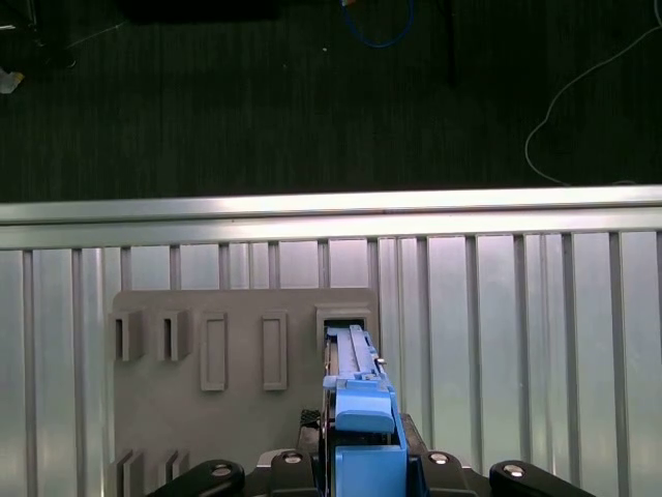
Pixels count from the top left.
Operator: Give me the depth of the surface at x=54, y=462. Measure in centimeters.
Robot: 32.3 centimeters.
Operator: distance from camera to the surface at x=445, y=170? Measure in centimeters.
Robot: Its depth is about 116.9 centimeters.
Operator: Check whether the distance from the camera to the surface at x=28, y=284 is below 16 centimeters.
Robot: no
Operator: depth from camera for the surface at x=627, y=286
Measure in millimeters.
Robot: I'd estimate 333 millimeters.
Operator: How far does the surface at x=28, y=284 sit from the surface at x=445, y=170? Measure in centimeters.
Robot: I get 105.2 centimeters.
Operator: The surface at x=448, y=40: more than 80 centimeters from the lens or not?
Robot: yes
